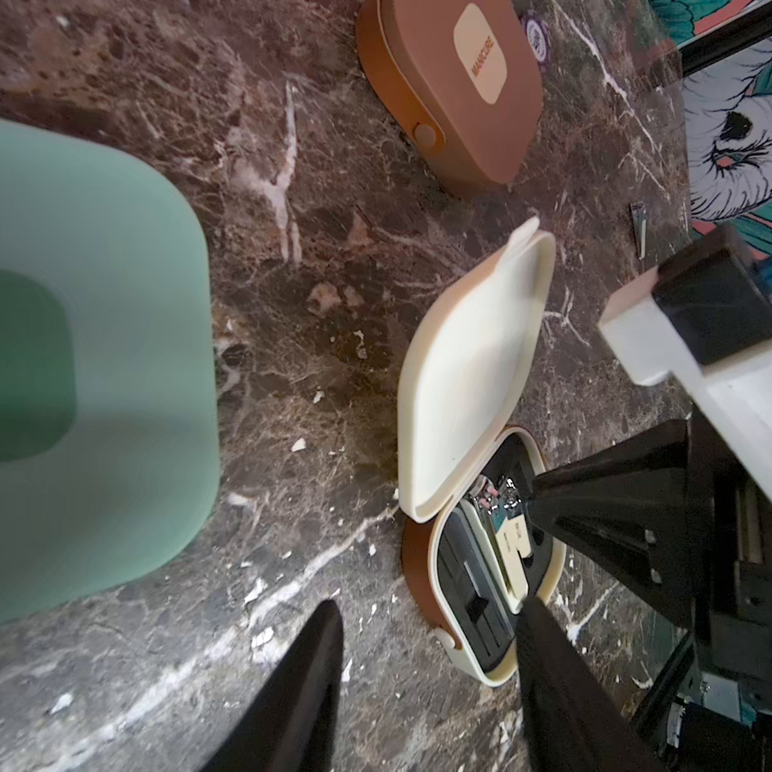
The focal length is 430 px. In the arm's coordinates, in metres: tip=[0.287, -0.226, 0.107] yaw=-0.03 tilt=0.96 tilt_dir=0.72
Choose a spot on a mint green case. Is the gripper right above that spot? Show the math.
Mint green case: pixel (19, 430)
Where the gripper would land: (247, 545)
Offset right in the image: about -0.065 m
Offset up in the image: about 0.039 m
Image right, in the arm's axes = (cos(yaw), sin(yaw)) = (cos(-0.03), sin(-0.03)) = (1.000, -0.030)
Image up, in the arm's axes = (-sin(yaw), cos(yaw)) = (0.030, 1.000)
Move = offset right * image right + offset up * image up = -0.065 * (1.000, -0.030) + 0.039 * (0.030, 1.000) = (-0.064, 0.041) m
Target = tip + move = (0.287, -0.226) + (-0.064, 0.041) = (0.223, -0.185) m
Length of the move = sqrt((-0.064)^2 + 0.041^2) = 0.076 m
Lined up (within 0.02 m)? 0.076 >= 0.02, so no
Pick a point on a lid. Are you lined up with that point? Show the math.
Lid: pixel (435, 379)
Where the gripper would land: (247, 545)
Offset right in the image: about 0.028 m
Offset up in the image: about 0.054 m
Image right, in the arm's axes = (cos(yaw), sin(yaw)) = (cos(-0.03), sin(-0.03)) = (1.000, -0.030)
Image up, in the arm's axes = (-sin(yaw), cos(yaw)) = (0.030, 1.000)
Move = offset right * image right + offset up * image up = 0.028 * (1.000, -0.030) + 0.054 * (0.030, 1.000) = (0.030, 0.053) m
Target = tip + move = (0.287, -0.226) + (0.030, 0.053) = (0.317, -0.173) m
Length of the move = sqrt(0.030^2 + 0.053^2) = 0.061 m
Lined up (within 0.02 m)? 0.061 >= 0.02, so no
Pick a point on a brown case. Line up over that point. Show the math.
Brown case: pixel (448, 62)
Where the gripper would land: (247, 545)
Offset right in the image: about 0.073 m
Offset up in the image: about 0.204 m
Image right, in the arm's axes = (cos(yaw), sin(yaw)) = (cos(-0.03), sin(-0.03)) = (1.000, -0.030)
Image up, in the arm's axes = (-sin(yaw), cos(yaw)) = (0.030, 1.000)
Move = offset right * image right + offset up * image up = 0.073 * (1.000, -0.030) + 0.204 * (0.030, 1.000) = (0.079, 0.202) m
Target = tip + move = (0.287, -0.226) + (0.079, 0.202) = (0.366, -0.024) m
Length of the move = sqrt(0.079^2 + 0.202^2) = 0.217 m
Lined up to begin with (within 0.02 m)? 0.217 >= 0.02, so no
